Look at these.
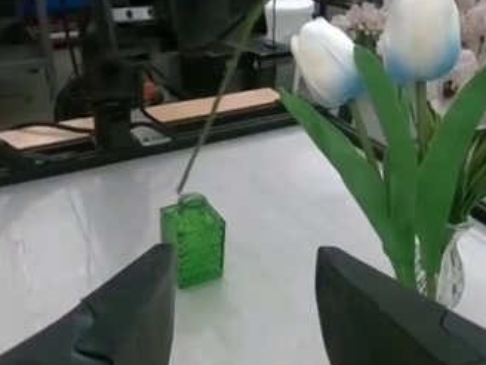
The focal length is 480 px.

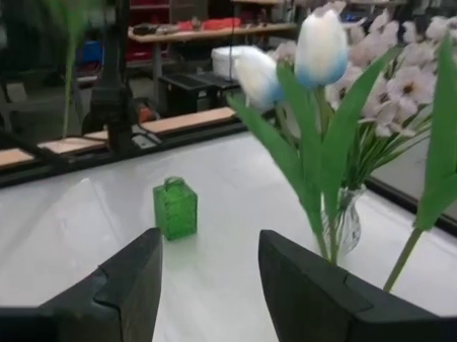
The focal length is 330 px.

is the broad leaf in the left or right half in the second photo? Right
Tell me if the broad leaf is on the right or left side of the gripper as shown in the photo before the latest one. Right
